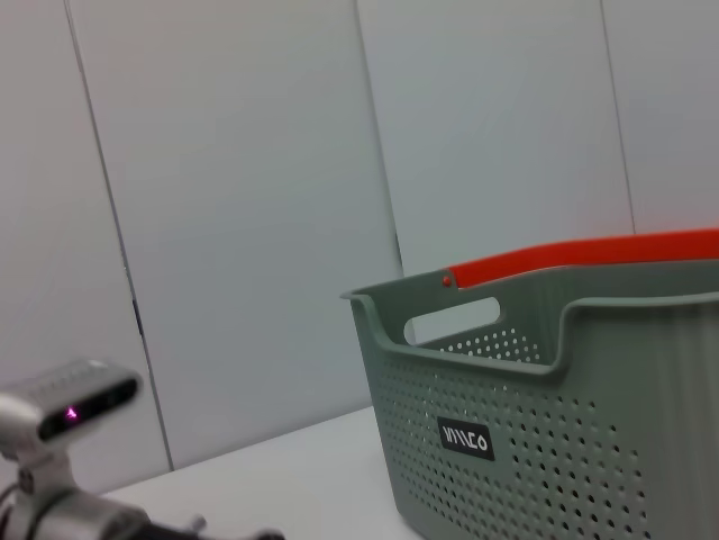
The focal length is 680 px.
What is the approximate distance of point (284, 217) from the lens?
91.7 centimetres

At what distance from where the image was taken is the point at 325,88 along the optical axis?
36.74 inches

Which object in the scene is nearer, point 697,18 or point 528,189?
point 697,18

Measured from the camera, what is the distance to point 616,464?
1.091ft

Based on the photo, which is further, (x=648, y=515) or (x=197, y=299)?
(x=197, y=299)

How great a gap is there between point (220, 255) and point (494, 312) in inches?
14.13

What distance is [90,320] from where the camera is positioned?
32.89 inches

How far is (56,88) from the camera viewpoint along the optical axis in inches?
32.08

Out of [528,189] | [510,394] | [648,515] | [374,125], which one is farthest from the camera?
[374,125]

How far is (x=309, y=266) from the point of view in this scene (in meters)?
0.931

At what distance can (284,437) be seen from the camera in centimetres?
88.5

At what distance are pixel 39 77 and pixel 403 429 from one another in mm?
612

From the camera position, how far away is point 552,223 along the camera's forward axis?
27.92 inches

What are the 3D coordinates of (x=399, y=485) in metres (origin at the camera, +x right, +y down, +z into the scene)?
(0.026, 0.173, 0.553)

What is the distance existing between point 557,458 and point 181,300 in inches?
24.16

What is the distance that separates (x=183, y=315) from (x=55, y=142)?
256 mm

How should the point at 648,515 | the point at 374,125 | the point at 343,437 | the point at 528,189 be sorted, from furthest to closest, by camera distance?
the point at 374,125, the point at 343,437, the point at 528,189, the point at 648,515

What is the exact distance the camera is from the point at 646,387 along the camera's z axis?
0.306 m

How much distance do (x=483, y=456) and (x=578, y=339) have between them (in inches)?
5.11

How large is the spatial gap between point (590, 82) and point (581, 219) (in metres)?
0.130

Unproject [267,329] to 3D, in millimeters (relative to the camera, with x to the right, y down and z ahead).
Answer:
(-132, 77, 911)

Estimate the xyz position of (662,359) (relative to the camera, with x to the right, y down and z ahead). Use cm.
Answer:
(12.7, 3.8, 29.6)

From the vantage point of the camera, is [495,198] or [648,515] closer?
[648,515]
